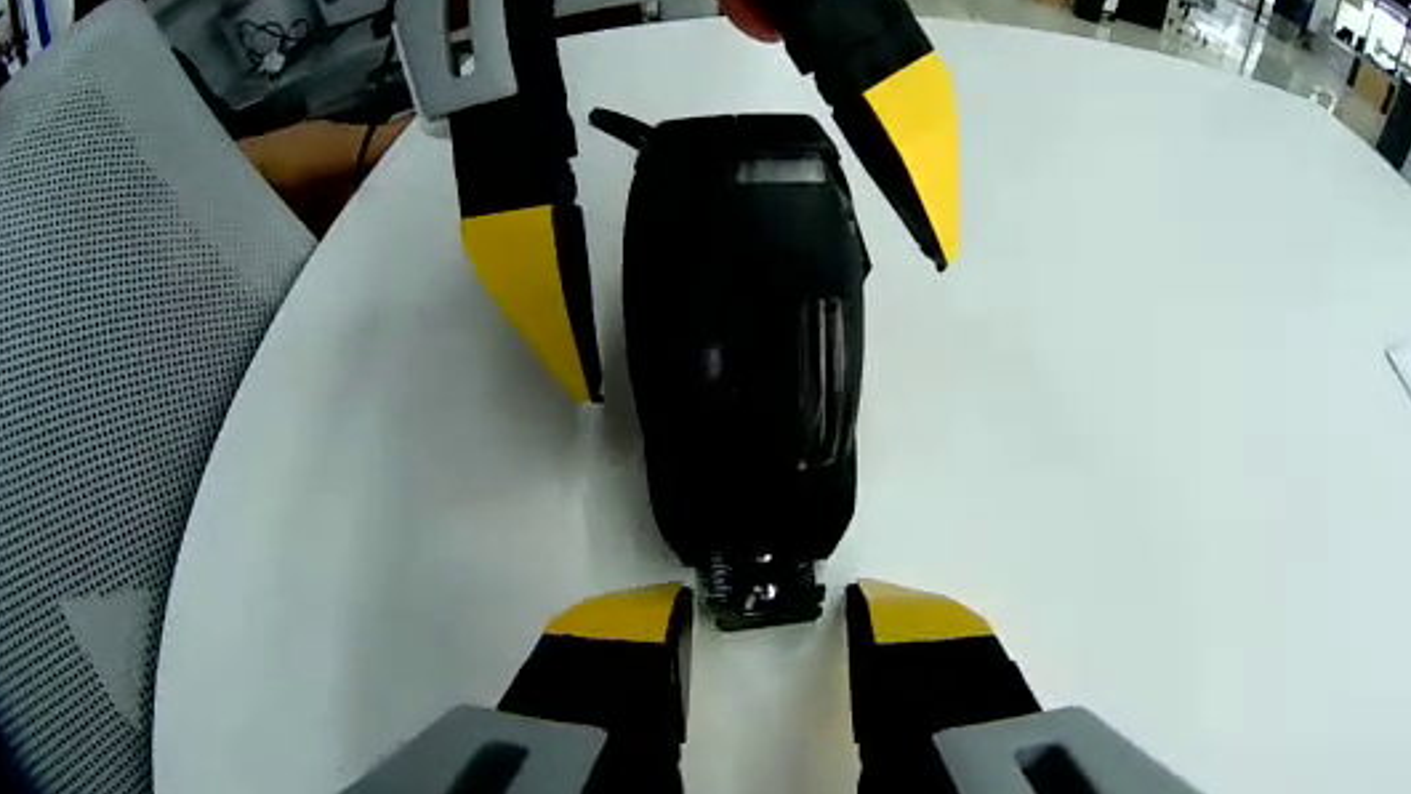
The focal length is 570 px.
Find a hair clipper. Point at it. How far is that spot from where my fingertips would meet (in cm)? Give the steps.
Where the fingertips would meet: at (769, 579), depth ≈ 12.5 cm
Hair clipper: at (738, 334), depth ≈ 10.1 cm
Forward = object depth − fingertip depth = 10.1 − 12.5 = -2.4 cm
Right of the fingertips ≈ -0.6 cm
Down from the fingertips ≈ -5.9 cm
Distance = √(forward² + right² + down²) = √((-2.4)² + (-0.6)² + (-5.9)²) = 6.4 cm
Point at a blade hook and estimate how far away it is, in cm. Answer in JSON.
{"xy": [760, 587], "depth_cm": 11.3}
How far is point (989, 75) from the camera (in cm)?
35.3
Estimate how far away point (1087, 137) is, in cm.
29.2
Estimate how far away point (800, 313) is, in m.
0.100
